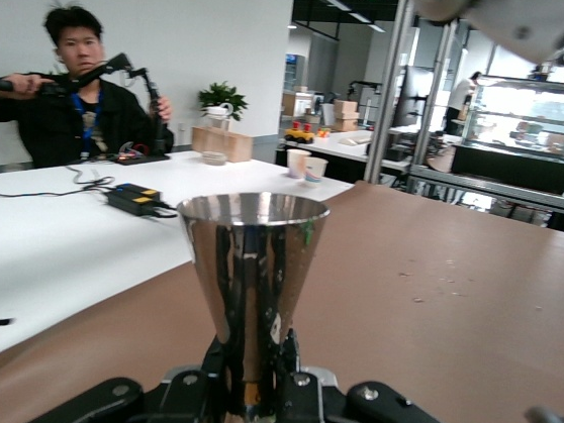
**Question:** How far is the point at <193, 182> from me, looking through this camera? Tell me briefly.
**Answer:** The z-distance from the camera to the point at <193, 182> is 44.6 inches.

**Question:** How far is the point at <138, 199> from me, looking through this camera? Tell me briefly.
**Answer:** The z-distance from the camera to the point at <138, 199> is 33.5 inches.

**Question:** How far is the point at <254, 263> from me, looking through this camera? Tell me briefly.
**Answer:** The z-distance from the camera to the point at <254, 263> is 3.9 inches.

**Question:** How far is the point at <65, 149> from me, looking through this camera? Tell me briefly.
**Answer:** The z-distance from the camera to the point at <65, 149> is 51.5 inches.

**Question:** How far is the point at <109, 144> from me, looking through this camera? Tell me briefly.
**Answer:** The z-distance from the camera to the point at <109, 144> is 54.4 inches.

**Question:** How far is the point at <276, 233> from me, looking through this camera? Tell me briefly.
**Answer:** The z-distance from the camera to the point at <276, 233> is 3.9 inches.

